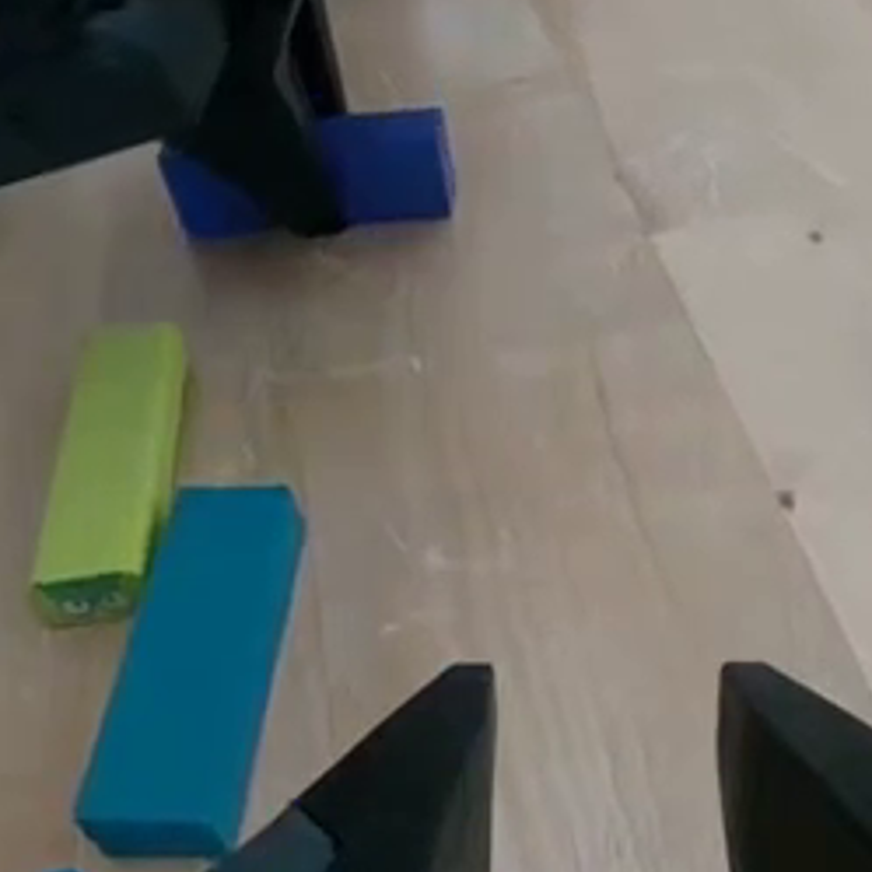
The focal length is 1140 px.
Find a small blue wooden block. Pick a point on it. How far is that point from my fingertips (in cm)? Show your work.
Where the fingertips would meet: at (605, 706), depth ≈ 10.9 cm
Small blue wooden block: at (176, 751), depth ≈ 19.2 cm
Forward = object depth − fingertip depth = 19.2 − 10.9 = 8.3 cm
Right of the fingertips ≈ -6.4 cm
Down from the fingertips ≈ 2.2 cm
Total distance = √(forward² + right² + down²) = √(8.3² + (-6.4)² + 2.2²) = 10.7 cm
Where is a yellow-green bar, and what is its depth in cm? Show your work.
Position in the image: (127, 393)
Edges: (58, 465), (168, 487)
Span in the image = √((168 − 58)² + (487 − 465)²) = 112 px
Real span ≈ 2.5 cm
Depth = focal length × real span ÷ span in the image = 1140 × 2.5 ÷ 112 = 25.4 cm
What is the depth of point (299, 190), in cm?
28.5
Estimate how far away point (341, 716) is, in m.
0.21
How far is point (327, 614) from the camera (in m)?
0.22
